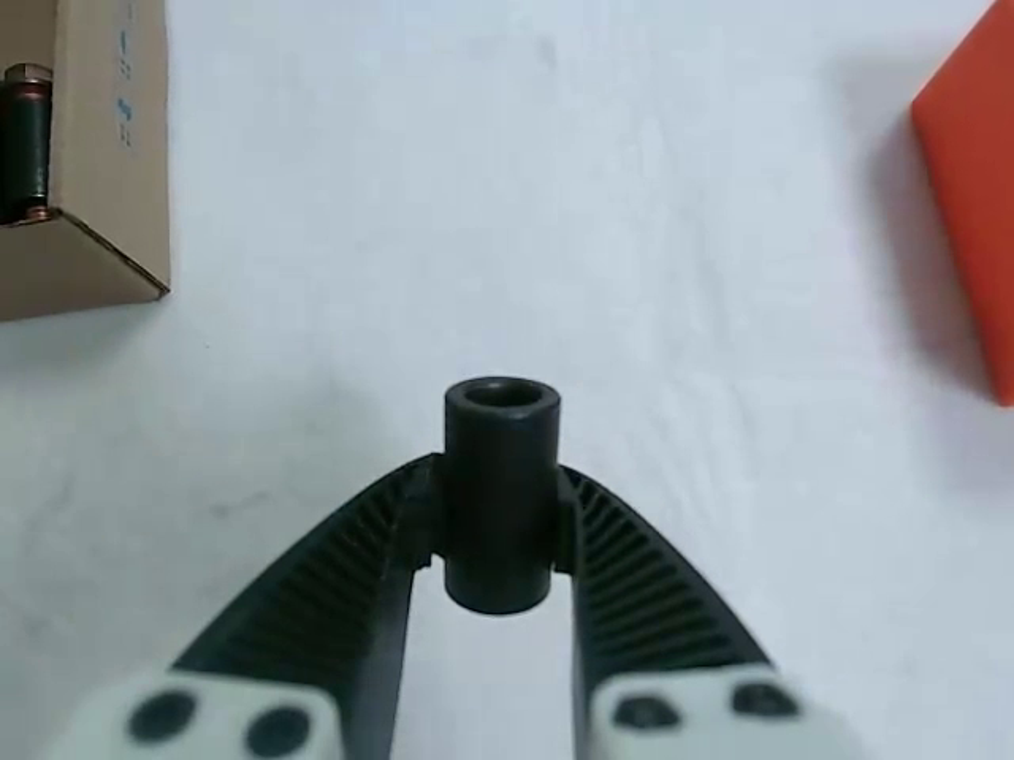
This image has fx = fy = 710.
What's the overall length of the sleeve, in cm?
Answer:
About 4.3 cm.
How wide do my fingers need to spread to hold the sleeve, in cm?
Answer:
About 2.2 cm.
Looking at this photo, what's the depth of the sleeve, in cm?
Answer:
About 12.1 cm.
